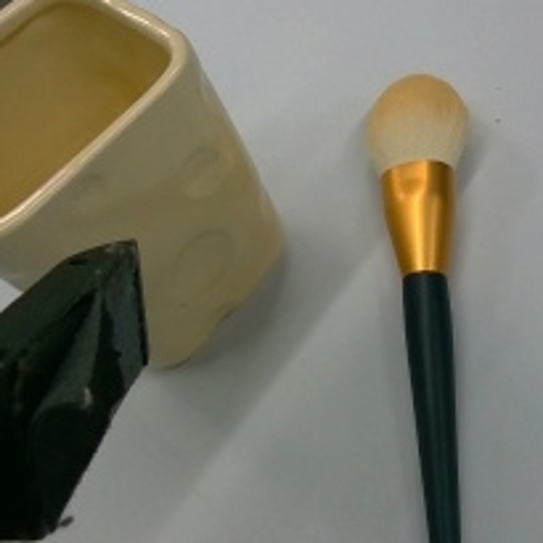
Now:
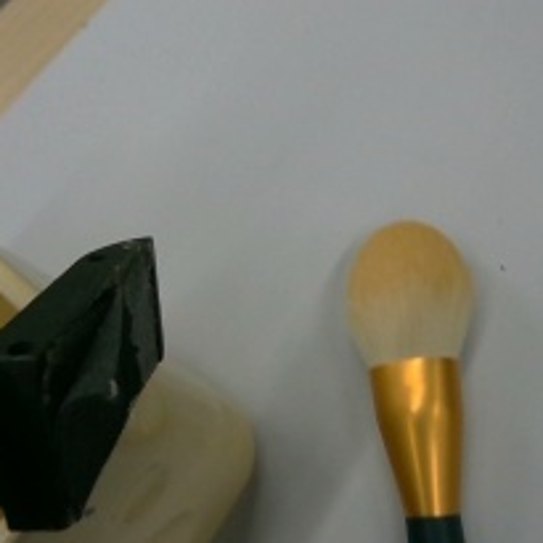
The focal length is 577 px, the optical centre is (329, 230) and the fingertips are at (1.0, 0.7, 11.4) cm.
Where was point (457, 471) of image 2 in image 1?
[447, 243]
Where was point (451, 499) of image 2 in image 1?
[439, 260]
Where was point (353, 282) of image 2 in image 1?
[372, 113]
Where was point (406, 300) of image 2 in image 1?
[412, 118]
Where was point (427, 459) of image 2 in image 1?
[422, 230]
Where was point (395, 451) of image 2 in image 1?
[396, 229]
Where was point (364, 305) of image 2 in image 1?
[379, 126]
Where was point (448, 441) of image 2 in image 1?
[441, 220]
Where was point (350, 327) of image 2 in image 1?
[368, 150]
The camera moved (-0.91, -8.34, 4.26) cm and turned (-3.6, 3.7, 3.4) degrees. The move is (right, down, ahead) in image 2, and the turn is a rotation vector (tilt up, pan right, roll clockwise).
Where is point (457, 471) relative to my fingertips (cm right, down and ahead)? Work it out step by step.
Same point in image 1: (447, 243)
Lens distortion: small
With the camera's turn undone = (447, 243) rotated by (3.6, -3.7, -3.4) degrees = (408, 201)
Shift in y = 201 - 471 = -270 px
Pixels from centre = 201 - 230 = -29 px
Depth = (focal length * move down - pixels from centre * move ahead) / shift = (577 * (-8.34) - (-29) * 4.26) / (-270) = (-4812.18 - (-123.54)) / (-270) = -4688.64 / (-270) = 17.4 cm
Right of the camera = (x - centre x) * depth / focal length = (457 - 329) * 17.4 / 577 = 3.9 cm
Down from the camera = (y - centre y) * depth / focal length = (471 - 230) * 17.4 / 577 = 7.3 cm
From the fingertips = (right, down, depth) - fingertips = (3.9, 7.3, 17.4) - (1.0, 0.7, 11.4) = (2.9, 6.6, 6.0) cm
Between the fingers? no
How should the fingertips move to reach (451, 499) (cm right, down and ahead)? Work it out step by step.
Same point in image 1: (439, 260)
Lens distortion: small
With the camera's turn undone = (439, 260) rotated by (3.6, -3.7, -3.4) degrees = (401, 218)
Shift in y = 218 - 499 = -281 px
Pixels from centre = 218 - 230 = -12 px
Depth = (focal length * move down - pixels from centre * move ahead) / shift = (577 * (-8.34) - (-12) * 4.26) / (-281) = (-4812.18 - (-51.12)) / (-281) = -4761.06 / (-281) = 16.9 cm
Right of the camera = (x - centre x) * depth / focal length = (451 - 329) * 16.9 / 577 = 3.6 cm
Down from the camera = (y - centre y) * depth / focal length = (499 - 230) * 16.9 / 577 = 7.9 cm
From the fingertips = (right, down, depth) - fingertips = (3.6, 7.9, 16.9) - (1.0, 0.7, 11.4) = (2.6, 7.2, 5.5) cm
Between the fingers? no
